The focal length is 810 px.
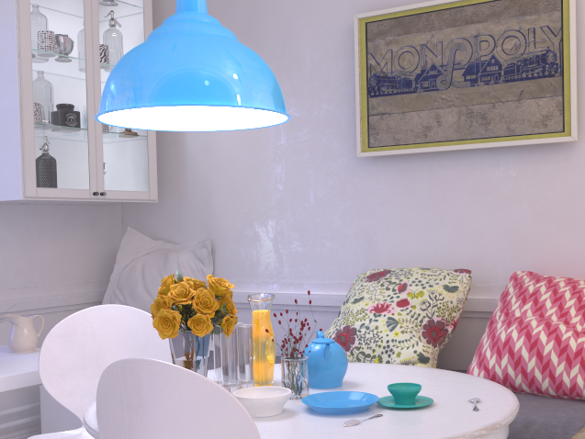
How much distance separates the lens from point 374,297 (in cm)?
326

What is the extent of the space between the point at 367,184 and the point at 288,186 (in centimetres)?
43

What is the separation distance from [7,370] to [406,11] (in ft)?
7.01

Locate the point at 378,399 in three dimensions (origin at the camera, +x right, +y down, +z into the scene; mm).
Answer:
(216, 450, 2015)

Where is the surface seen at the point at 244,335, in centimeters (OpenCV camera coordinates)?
(-13, 33, 228)

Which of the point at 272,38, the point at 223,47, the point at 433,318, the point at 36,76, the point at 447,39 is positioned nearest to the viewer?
the point at 223,47

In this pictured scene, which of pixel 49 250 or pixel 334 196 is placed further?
pixel 49 250

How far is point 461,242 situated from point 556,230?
0.41 metres

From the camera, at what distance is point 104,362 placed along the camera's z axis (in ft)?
9.03

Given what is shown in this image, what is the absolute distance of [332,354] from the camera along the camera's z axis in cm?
228

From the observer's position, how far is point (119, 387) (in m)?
1.62

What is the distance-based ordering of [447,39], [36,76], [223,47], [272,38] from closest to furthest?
[223,47], [447,39], [36,76], [272,38]

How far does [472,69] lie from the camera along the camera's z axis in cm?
333

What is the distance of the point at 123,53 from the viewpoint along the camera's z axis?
4067 mm

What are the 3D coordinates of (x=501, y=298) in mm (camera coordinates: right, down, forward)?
(803, 301, 3076)

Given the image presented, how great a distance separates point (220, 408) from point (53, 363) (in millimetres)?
1334

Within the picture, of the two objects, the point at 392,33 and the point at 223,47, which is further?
the point at 392,33

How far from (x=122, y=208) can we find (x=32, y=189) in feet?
3.22

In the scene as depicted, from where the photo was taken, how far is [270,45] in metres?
3.98

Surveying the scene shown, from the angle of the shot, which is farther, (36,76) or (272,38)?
(272,38)

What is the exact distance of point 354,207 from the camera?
372 centimetres

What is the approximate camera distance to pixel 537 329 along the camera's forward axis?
2775 millimetres

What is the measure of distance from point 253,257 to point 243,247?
0.08 metres
